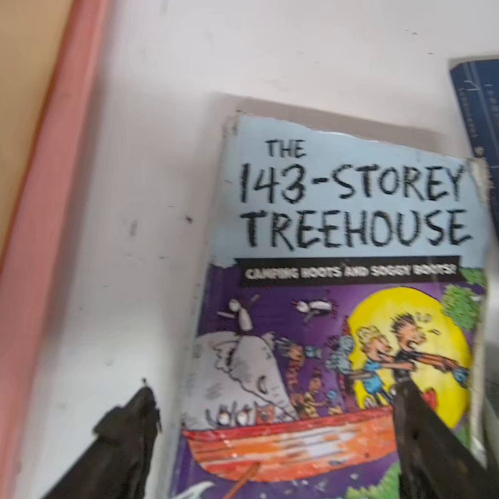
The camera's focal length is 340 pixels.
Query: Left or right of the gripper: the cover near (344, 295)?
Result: Right.
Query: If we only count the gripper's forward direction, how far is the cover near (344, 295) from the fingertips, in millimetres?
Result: Roughly 55mm.
